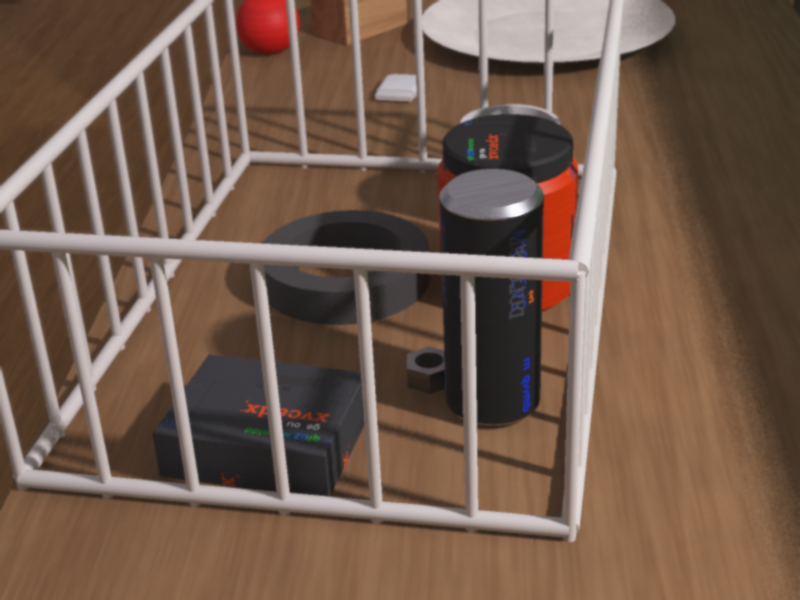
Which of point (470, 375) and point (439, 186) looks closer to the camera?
point (470, 375)

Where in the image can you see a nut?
(426, 370)

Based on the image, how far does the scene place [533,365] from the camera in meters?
0.678

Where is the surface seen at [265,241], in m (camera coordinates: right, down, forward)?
(-0.089, -0.039, 0.839)

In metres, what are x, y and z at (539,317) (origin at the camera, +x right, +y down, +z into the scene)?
(0.074, 0.009, 0.669)

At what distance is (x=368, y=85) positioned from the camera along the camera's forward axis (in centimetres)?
114.1

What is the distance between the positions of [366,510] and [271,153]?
44.0 cm

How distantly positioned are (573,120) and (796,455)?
0.460 meters

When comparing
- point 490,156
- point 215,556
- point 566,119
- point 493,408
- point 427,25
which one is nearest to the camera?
point 215,556

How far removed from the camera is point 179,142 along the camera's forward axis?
0.850m

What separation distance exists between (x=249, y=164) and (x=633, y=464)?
0.463m

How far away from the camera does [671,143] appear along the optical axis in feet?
3.294

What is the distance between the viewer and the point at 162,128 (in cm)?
273.2

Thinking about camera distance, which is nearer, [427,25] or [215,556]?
[215,556]

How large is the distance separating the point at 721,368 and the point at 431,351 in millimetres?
168

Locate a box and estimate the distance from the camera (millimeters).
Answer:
(243, 425), 653 millimeters

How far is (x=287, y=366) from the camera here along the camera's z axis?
27.52 inches

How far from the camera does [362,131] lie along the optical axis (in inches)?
38.14

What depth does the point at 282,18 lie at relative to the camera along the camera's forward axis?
1190 mm
